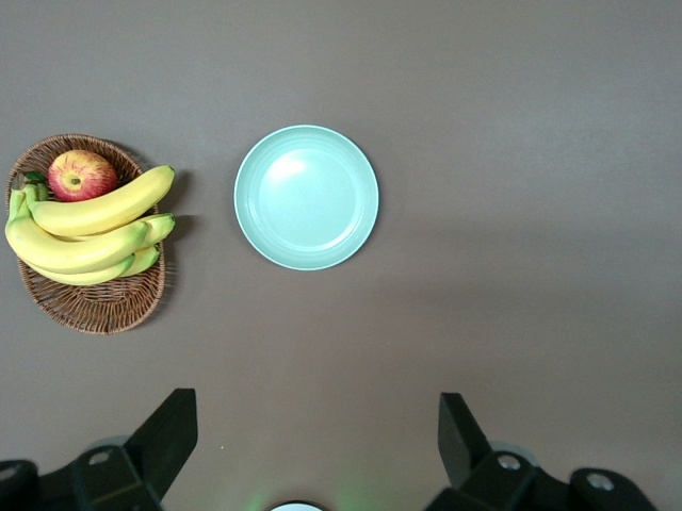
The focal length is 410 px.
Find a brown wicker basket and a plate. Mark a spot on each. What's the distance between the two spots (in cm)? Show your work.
Brown wicker basket: at (114, 306), depth ≈ 61.0 cm
Plate: at (306, 188), depth ≈ 58.2 cm
Offset across the image ≈ 33.4 cm
Depth offset = 61.0 − 58.2 = 2.8 cm
Straight-line distance = √(offset across the image² + depth offset²) = √(33.4² + 2.8²) = 33.5 cm
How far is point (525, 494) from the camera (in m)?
0.094
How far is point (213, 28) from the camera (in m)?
0.542
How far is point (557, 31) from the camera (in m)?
0.548
